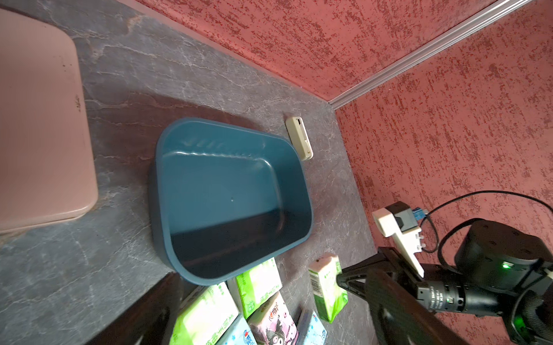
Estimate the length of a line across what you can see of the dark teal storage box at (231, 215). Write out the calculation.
Real span ≈ 16.4 cm
Endpoints: (218, 122), (239, 273)
Apparent span = √((239 - 218)² + (273 - 122)²) = 152 px
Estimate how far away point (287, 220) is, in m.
0.36
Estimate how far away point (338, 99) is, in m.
0.81
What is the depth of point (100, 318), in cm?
16.7
